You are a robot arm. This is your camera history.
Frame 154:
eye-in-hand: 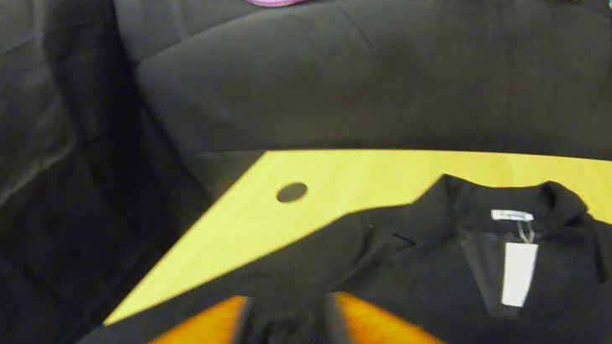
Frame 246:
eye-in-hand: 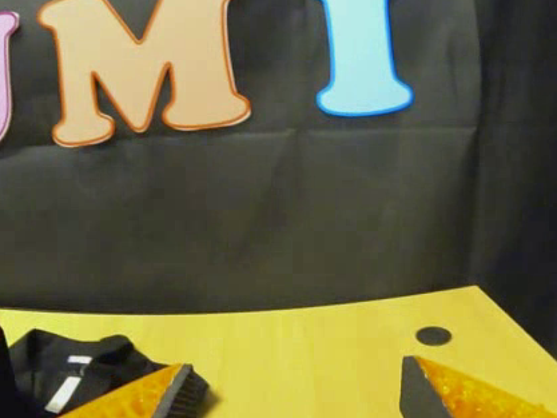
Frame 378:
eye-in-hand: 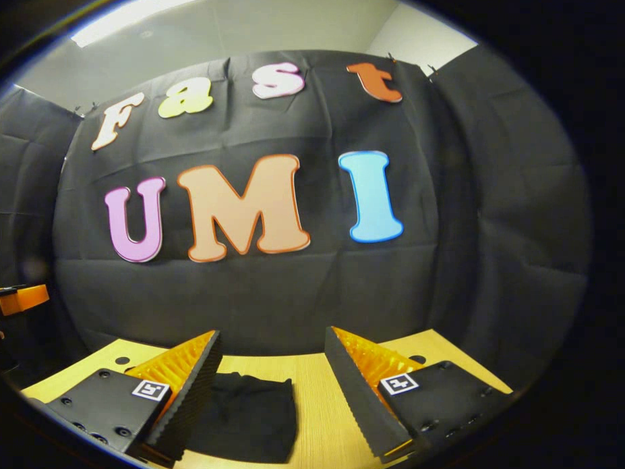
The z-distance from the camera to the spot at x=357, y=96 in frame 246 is 0.71 m.
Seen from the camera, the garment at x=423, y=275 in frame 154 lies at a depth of 0.24 m.
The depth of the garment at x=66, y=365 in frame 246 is 0.54 m.
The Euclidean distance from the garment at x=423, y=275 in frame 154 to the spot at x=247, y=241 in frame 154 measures 0.24 m.
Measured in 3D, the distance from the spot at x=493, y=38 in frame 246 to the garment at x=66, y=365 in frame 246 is 0.94 m.
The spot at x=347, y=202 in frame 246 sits 0.75 m from the camera.
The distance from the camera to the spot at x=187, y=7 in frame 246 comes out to 0.67 m.
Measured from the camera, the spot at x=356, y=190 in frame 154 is 0.42 m away.
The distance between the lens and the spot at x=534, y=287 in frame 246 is 0.81 m.
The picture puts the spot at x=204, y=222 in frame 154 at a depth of 0.45 m.
